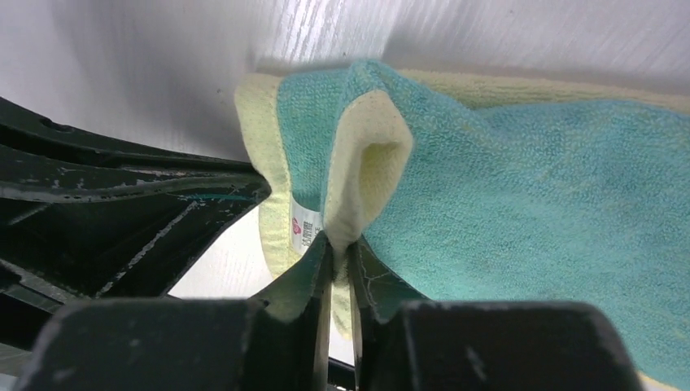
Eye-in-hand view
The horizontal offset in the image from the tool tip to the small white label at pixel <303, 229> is 17 mm to the left.
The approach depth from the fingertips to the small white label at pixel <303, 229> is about 10 mm.
